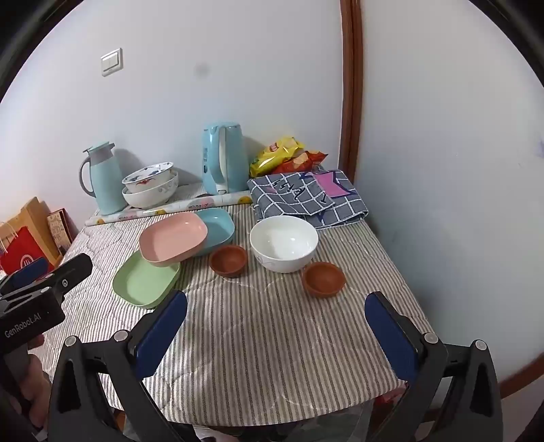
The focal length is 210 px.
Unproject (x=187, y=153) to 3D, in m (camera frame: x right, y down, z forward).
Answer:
(-0.305, -0.268, 0.639)

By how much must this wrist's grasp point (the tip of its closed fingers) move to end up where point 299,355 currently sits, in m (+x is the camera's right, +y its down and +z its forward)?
(0.032, 0.140, 0.131)

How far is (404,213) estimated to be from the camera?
1.616 feet

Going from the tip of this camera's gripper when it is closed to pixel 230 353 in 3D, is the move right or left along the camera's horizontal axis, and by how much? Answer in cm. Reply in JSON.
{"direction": "left", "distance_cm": 6.7}

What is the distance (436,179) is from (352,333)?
0.365 metres

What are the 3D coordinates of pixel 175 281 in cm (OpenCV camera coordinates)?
(-18.2, 9.0, 34.2)

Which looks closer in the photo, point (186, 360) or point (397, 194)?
point (186, 360)

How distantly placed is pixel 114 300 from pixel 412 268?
2.345ft

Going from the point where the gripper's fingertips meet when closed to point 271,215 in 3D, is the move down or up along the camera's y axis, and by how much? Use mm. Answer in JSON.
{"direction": "up", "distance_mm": 71}

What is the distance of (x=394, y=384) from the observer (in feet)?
0.672

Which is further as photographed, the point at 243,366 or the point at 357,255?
the point at 357,255

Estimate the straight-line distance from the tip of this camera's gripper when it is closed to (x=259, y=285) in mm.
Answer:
240

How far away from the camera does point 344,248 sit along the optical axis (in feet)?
1.405

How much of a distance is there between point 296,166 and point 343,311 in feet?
1.291

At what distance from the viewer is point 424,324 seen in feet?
0.895

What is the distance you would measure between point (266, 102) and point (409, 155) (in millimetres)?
464

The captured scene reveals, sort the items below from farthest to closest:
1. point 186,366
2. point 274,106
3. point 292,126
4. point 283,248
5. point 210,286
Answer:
point 292,126 > point 274,106 > point 283,248 > point 210,286 > point 186,366

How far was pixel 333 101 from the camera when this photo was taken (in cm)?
61.3

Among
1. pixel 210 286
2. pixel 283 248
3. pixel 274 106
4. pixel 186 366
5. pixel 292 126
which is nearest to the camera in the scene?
pixel 186 366

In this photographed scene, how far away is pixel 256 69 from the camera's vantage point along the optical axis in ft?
1.685

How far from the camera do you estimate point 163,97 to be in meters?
0.502

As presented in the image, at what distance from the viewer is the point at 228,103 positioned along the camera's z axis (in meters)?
0.567

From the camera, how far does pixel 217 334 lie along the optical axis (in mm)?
285

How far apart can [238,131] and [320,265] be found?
42.0 cm

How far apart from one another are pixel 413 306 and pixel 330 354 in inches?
7.20

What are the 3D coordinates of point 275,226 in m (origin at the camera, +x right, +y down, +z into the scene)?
(-0.002, -0.009, 0.417)

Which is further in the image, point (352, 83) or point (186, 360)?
point (352, 83)
